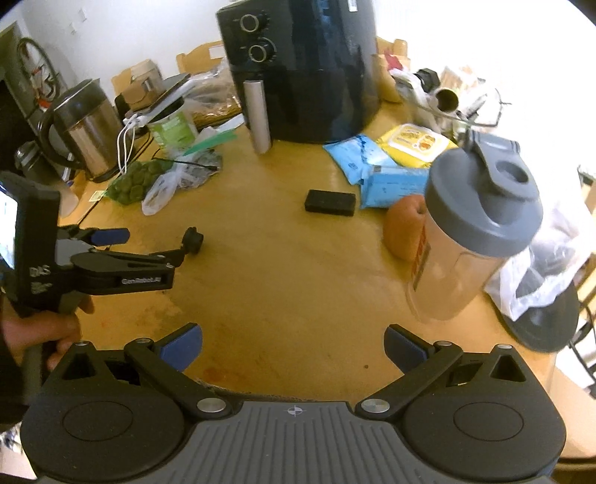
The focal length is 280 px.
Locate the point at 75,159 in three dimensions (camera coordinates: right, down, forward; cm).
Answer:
(-56.7, -25.7, 52.0)

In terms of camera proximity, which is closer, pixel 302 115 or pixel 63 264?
pixel 63 264

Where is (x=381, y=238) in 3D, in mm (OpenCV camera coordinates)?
(112, -27, 348)

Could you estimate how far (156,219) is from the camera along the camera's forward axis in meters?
0.446

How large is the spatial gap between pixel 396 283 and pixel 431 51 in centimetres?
56.3

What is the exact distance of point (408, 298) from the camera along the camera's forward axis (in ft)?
0.975

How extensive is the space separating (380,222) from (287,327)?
184 millimetres

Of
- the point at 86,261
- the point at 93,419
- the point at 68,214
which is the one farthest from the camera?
the point at 68,214

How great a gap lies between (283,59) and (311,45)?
0.049m

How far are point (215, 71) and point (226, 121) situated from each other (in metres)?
0.180

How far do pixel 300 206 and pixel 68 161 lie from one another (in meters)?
0.600

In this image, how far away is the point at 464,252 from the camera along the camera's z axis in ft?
0.535

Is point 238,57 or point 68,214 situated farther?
point 68,214

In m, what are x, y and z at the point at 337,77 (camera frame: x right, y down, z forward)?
(0.068, -0.286, 0.370)

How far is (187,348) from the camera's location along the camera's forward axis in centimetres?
11.2

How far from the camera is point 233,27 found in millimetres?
320

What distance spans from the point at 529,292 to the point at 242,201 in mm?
408

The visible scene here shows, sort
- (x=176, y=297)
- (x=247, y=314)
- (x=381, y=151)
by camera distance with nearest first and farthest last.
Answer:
(x=247, y=314), (x=176, y=297), (x=381, y=151)

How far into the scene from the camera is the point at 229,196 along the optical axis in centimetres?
44.1

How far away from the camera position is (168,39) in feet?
2.585

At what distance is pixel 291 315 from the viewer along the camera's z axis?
1.023 feet

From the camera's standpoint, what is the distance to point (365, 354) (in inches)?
10.73
